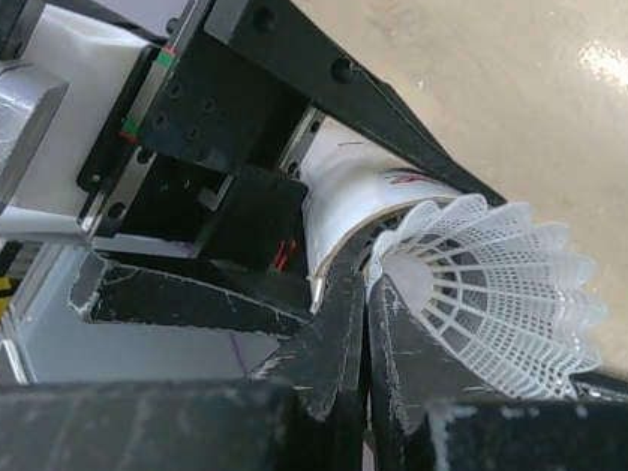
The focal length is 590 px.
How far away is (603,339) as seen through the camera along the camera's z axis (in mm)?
390

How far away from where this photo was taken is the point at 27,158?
14.3cm

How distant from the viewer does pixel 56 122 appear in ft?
0.564

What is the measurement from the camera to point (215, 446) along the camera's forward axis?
0.033 metres

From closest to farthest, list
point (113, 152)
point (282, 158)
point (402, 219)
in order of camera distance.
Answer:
1. point (402, 219)
2. point (113, 152)
3. point (282, 158)

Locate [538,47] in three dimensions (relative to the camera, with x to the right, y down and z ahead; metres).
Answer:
(0.177, -0.149, 0.444)

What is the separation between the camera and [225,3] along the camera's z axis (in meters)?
0.169

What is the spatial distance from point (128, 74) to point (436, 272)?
110 mm

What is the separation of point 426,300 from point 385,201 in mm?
35

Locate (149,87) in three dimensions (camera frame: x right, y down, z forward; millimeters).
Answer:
(-49, -44, 179)

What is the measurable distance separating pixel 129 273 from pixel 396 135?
9.6 centimetres

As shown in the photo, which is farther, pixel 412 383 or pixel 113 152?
pixel 113 152

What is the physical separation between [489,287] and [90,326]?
72.3 cm

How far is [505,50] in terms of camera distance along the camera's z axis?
0.463 m

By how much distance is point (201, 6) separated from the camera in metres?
0.172

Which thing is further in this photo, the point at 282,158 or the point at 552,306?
the point at 282,158

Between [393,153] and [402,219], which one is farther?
[393,153]

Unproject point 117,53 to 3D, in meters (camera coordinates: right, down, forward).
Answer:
(-0.057, -0.053, 0.175)

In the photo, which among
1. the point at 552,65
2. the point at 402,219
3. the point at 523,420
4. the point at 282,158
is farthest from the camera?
the point at 552,65

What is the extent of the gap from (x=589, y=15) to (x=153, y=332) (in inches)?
22.17

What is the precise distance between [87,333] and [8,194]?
707 mm

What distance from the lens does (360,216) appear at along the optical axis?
15.5 centimetres

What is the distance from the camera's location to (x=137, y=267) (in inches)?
7.28
